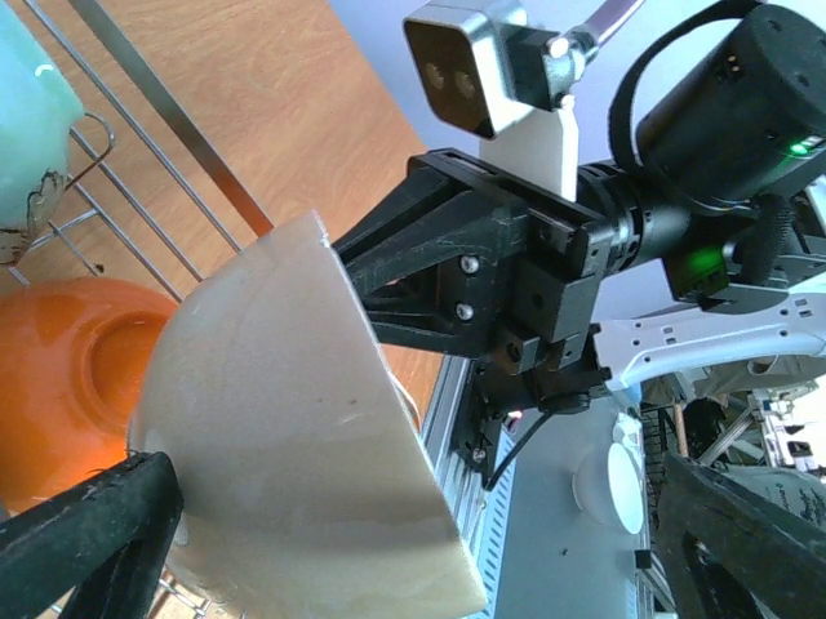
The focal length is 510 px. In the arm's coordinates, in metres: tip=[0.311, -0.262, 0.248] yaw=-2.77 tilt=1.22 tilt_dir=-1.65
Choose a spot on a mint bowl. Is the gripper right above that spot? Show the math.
Mint bowl: at (27, 116)
Where the gripper would land: (4, 553)
Gap right in the image ≈ -0.076 m (measured parallel to the ground, though from here the point appears right of the landing spot)
Gap up in the image ≈ 0.127 m
Image right, in the arm's axes = (cos(yaw), sin(yaw)) = (cos(-2.77), sin(-2.77)) = (-0.932, -0.363)
Image up, in the arm's axes = (-sin(yaw), cos(yaw)) = (0.363, -0.932)
Move = gap right · image right + gap up · image up = -0.076 · (-0.932, -0.363) + 0.127 · (0.363, -0.932) = (0.117, -0.091) m
Target = tip + move = (0.311, -0.262) + (0.117, -0.091) = (0.428, -0.353) m
Distance to move = √(0.117² + (-0.091)²) = 0.148 m
Lined up (within 0.02 m)? 0.148 ≥ 0.02, so no
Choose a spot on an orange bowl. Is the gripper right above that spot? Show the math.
Orange bowl: at (65, 374)
Where the gripper would land: (4, 553)
Gap right in the image ≈ -0.024 m (measured parallel to the ground, though from here the point appears right of the landing spot)
Gap up in the image ≈ 0.057 m
Image right, in the arm's axes = (cos(yaw), sin(yaw)) = (cos(-2.77), sin(-2.77)) = (-0.932, -0.363)
Image up, in the arm's axes = (-sin(yaw), cos(yaw)) = (0.363, -0.932)
Move = gap right · image right + gap up · image up = -0.024 · (-0.932, -0.363) + 0.057 · (0.363, -0.932) = (0.043, -0.044) m
Target = tip + move = (0.311, -0.262) + (0.043, -0.044) = (0.354, -0.306) m
Distance to move = √(0.043² + (-0.044)²) = 0.062 m
Lined up (within 0.02 m)? 0.062 ≥ 0.02, so no
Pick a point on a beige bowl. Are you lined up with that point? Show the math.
Beige bowl: at (296, 426)
Where the gripper would land: (4, 553)
Gap right in the image ≈ -0.022 m (measured parallel to the ground, though from here the point appears right of the landing spot)
Gap up in the image ≈ 0.006 m
Image right, in the arm's axes = (cos(yaw), sin(yaw)) = (cos(-2.77), sin(-2.77)) = (-0.932, -0.363)
Image up, in the arm's axes = (-sin(yaw), cos(yaw)) = (0.363, -0.932)
Move = gap right · image right + gap up · image up = -0.022 · (-0.932, -0.363) + 0.006 · (0.363, -0.932) = (0.023, 0.002) m
Target = tip + move = (0.311, -0.262) + (0.023, 0.002) = (0.334, -0.260) m
Distance to move = √(0.023² + 0.002²) = 0.023 m
Lined up (within 0.02 m)? 0.023 ≥ 0.02, so no
